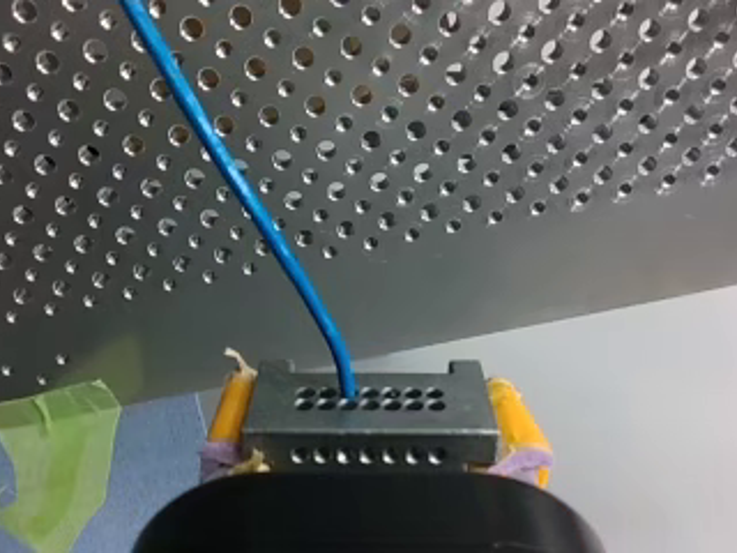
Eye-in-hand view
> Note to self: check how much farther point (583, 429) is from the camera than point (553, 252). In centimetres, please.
6.9
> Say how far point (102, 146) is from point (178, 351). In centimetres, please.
11.3
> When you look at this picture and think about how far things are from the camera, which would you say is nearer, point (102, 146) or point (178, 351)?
point (102, 146)
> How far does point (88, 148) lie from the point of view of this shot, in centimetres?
30.7
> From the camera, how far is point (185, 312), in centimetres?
34.8
